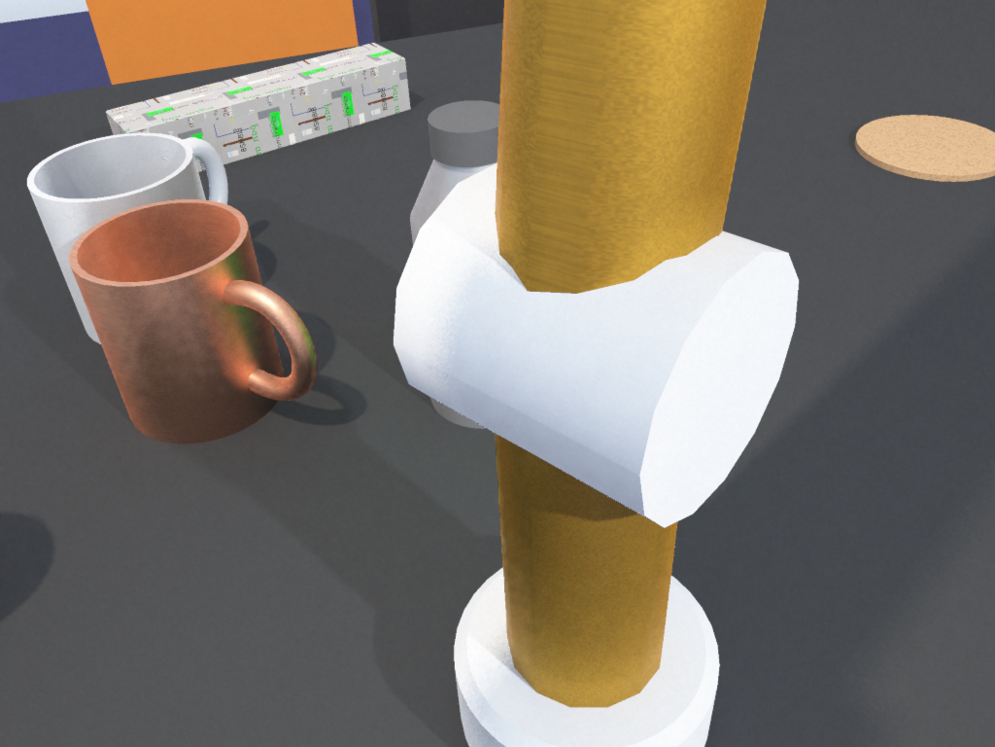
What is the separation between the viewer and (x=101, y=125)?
67.0 centimetres

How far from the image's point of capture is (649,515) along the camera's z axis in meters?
0.168

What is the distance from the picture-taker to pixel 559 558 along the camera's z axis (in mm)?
204

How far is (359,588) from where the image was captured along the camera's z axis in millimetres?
318

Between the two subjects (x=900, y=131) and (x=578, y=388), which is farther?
(x=900, y=131)

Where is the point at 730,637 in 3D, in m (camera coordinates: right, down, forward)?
(0.077, 0.088, 0.295)

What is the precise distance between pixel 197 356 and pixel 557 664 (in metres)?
0.204

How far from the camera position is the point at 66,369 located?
1.408ft

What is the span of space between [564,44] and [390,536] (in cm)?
23.2

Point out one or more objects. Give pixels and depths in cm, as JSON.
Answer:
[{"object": "coaster", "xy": [929, 147], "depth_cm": 57.1}, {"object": "mug", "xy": [189, 320], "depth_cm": 34.8}]

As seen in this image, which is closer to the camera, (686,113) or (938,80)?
(686,113)

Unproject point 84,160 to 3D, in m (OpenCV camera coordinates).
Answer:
(-0.206, -0.106, 0.443)

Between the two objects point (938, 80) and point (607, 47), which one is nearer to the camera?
point (607, 47)

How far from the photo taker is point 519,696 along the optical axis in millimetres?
243

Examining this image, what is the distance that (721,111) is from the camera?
0.148m

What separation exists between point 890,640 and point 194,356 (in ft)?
0.905

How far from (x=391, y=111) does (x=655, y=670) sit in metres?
0.512

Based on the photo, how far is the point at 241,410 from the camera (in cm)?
38.3
